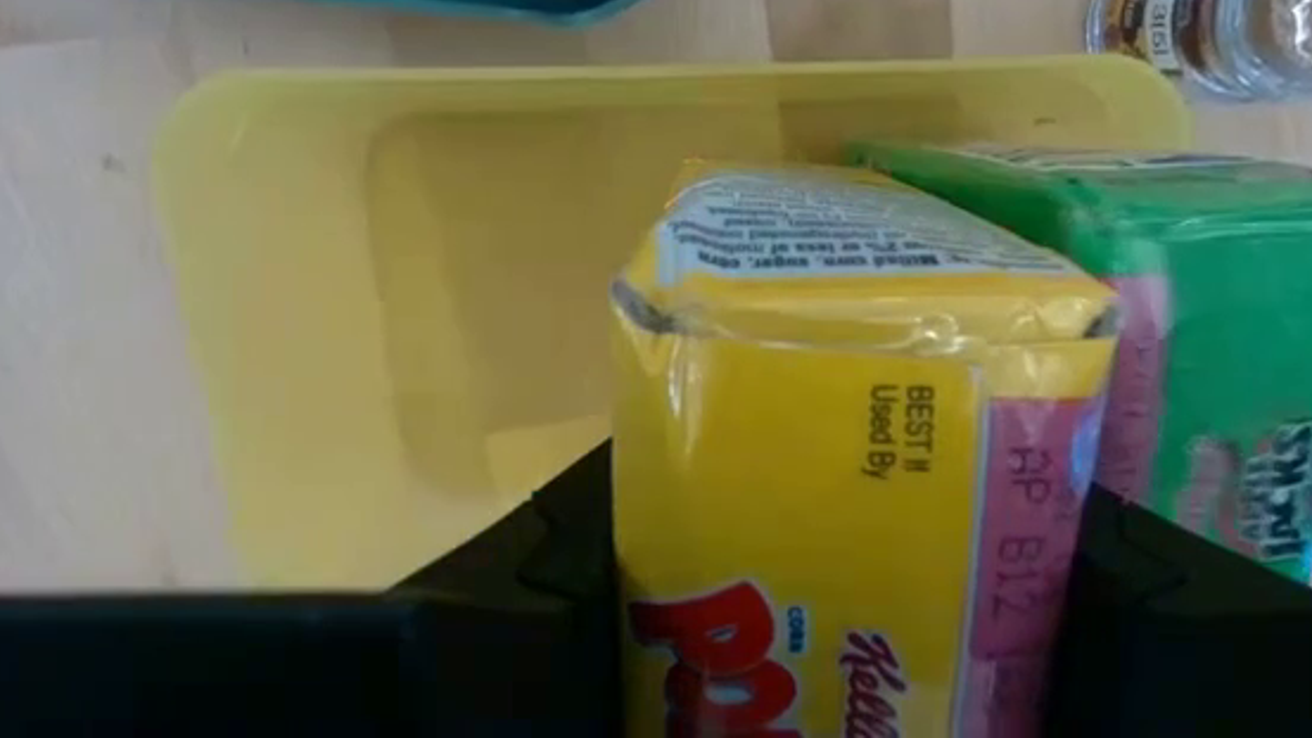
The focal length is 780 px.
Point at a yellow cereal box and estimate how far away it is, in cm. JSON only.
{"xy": [864, 347], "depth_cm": 6.1}
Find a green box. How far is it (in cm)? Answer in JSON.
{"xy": [1239, 243], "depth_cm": 8.9}
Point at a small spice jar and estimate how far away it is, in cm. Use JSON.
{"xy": [1258, 3], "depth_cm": 15.1}
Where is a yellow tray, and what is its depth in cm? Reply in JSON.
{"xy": [404, 212], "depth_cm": 19.8}
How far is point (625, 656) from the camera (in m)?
0.07
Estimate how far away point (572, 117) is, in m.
0.20
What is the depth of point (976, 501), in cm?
6.3
